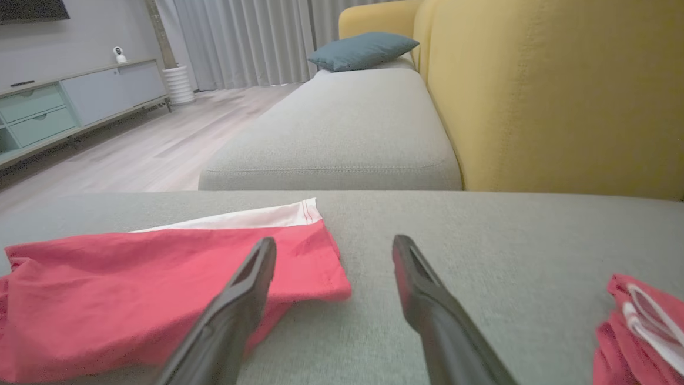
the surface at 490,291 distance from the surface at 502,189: 31.4 cm.
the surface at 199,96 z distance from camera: 353.7 cm.
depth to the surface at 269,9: 336.6 cm.
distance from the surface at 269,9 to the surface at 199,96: 127.8 cm.
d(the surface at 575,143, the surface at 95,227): 65.9 cm.
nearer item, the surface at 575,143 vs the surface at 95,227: The surface at 95,227.
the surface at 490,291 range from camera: 21.6 cm.
